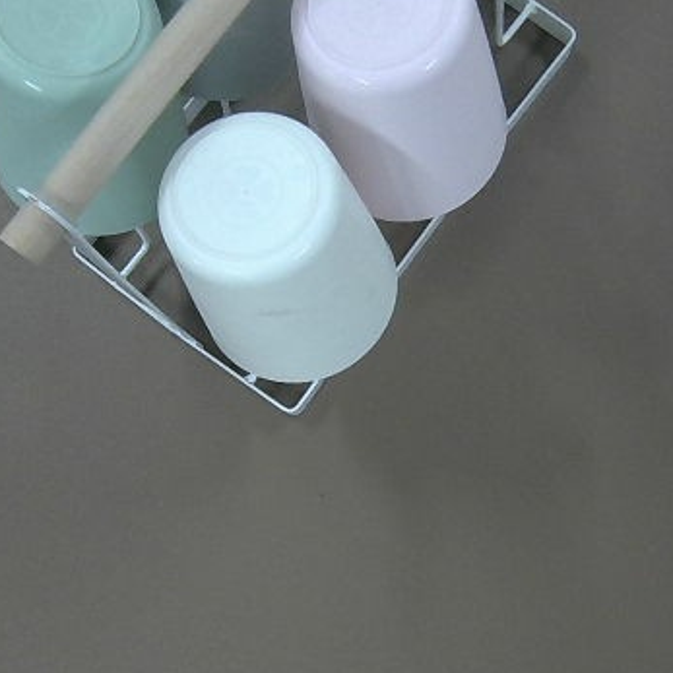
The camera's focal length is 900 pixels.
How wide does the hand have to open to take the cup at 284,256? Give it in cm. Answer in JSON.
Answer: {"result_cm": 6.0}
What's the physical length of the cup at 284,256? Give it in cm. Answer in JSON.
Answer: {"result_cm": 9.7}
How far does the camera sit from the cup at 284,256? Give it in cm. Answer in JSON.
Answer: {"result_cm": 26.1}
